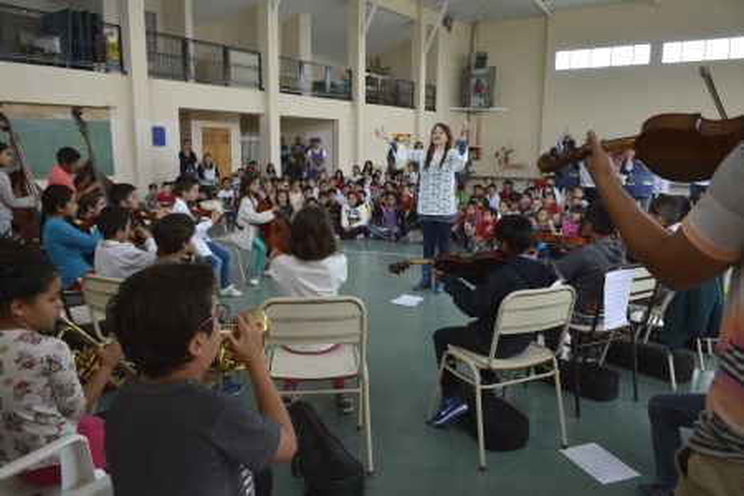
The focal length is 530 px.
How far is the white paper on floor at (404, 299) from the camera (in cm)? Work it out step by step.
Endpoints: (392, 299), (420, 302)
True size ≈ 25.8 cm
Apparent size = sqrt((420 - 392)^2 + (302 - 299)^2) = 28 px
Distance from the camera = focal length * true size / apparent size = 530 * 25.8 / 28 = 488.4 cm
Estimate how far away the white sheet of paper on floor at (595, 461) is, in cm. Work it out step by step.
Endpoints: (560, 450), (640, 475)
True size ≈ 37.9 cm
Apparent size = sqrt((640 - 560)^2 + (475 - 450)^2) = 84 px
Distance from the camera = focal length * true size / apparent size = 530 * 37.9 / 84 = 239.1 cm
